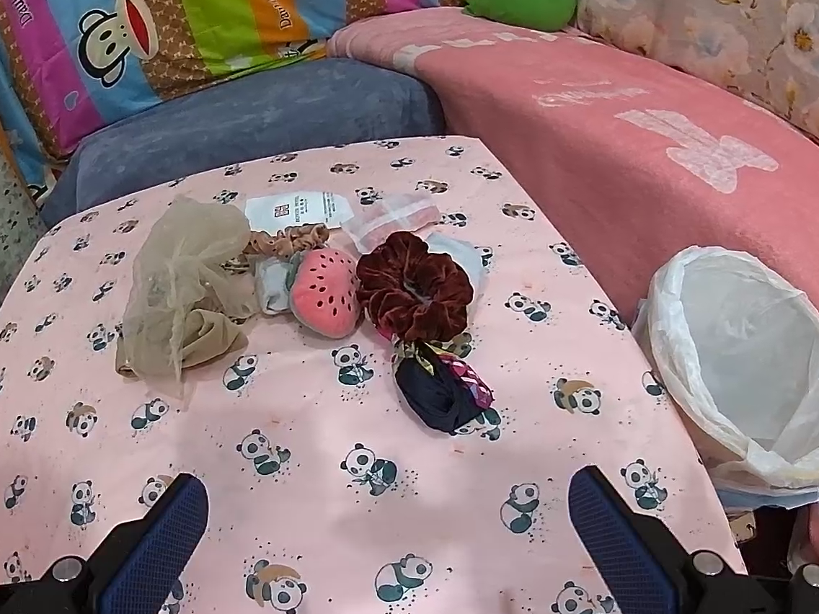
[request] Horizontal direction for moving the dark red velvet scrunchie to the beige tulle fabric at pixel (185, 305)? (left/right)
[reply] Left.
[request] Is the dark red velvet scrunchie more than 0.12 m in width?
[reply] No.
